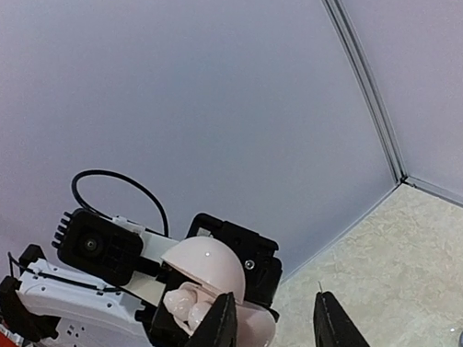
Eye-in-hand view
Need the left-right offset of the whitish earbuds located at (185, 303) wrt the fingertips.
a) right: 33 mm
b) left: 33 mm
b) left: 33 mm
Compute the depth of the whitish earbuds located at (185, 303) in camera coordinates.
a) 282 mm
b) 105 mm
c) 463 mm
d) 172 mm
b) 105 mm
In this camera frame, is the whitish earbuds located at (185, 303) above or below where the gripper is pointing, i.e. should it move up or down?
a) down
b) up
a) down
